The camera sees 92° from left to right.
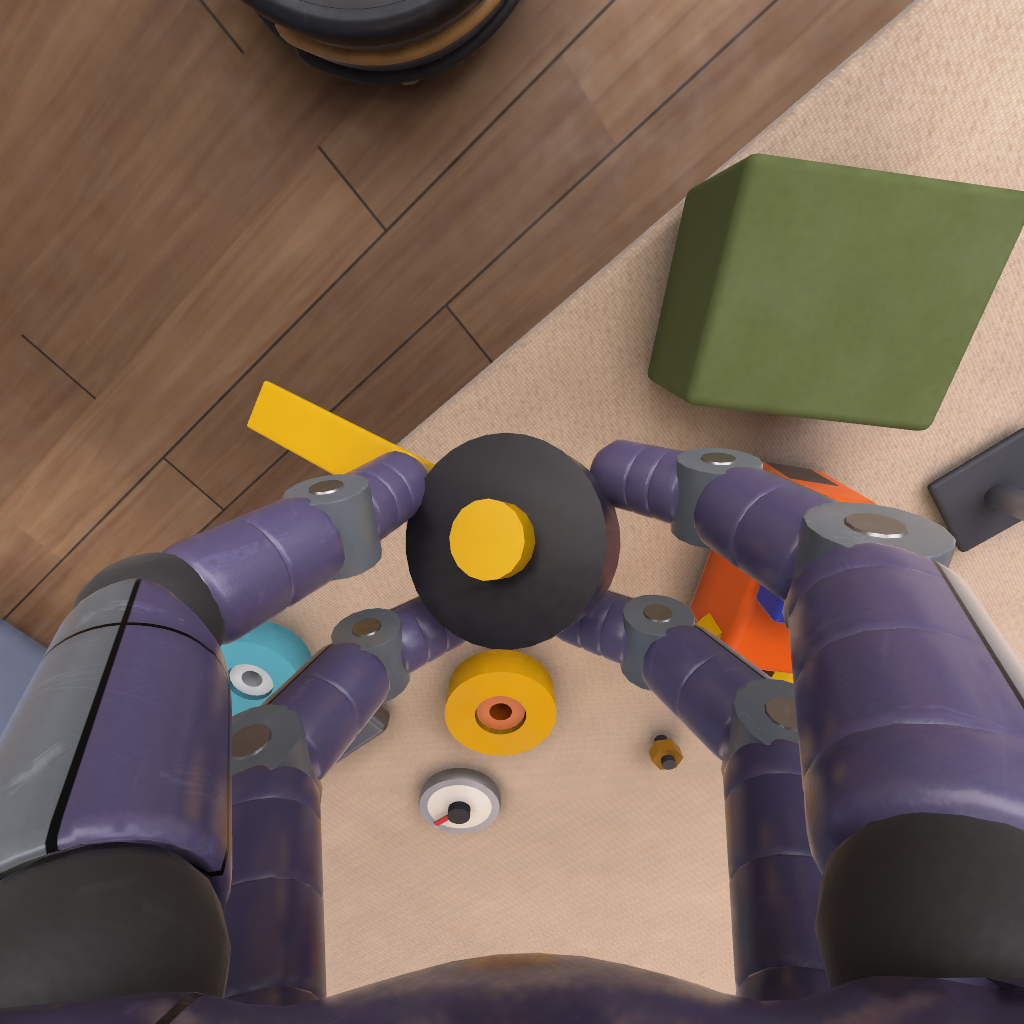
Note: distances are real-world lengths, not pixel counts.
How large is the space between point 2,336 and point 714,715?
1571mm

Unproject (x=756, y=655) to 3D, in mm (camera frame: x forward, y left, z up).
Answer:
(433, -213, -125)

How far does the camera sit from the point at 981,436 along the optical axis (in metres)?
0.447

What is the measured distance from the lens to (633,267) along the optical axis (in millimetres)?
390

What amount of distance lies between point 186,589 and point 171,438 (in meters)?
1.343

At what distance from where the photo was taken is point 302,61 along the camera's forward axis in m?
0.898

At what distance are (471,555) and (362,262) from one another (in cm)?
109.2

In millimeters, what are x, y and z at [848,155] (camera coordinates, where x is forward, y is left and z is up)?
(361, -245, 259)

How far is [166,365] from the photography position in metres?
1.111

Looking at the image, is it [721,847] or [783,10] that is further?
[783,10]

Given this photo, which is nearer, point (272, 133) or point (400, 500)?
point (400, 500)

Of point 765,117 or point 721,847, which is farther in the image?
point 765,117

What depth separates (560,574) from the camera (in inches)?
4.81

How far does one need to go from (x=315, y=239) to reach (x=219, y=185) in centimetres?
19.6

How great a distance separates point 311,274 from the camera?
1.038 metres

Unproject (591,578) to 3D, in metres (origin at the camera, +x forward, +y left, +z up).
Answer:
(0.119, -0.019, -0.016)

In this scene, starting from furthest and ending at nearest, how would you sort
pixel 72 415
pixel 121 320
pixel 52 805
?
pixel 72 415 → pixel 121 320 → pixel 52 805

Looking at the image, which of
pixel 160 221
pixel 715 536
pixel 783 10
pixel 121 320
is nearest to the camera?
pixel 715 536

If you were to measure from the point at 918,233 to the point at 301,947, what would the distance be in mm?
406

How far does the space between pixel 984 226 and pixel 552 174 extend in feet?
2.849

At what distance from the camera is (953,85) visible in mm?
345

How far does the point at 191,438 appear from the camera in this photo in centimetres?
117.9

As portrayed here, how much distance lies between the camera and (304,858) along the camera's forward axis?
3.39 inches
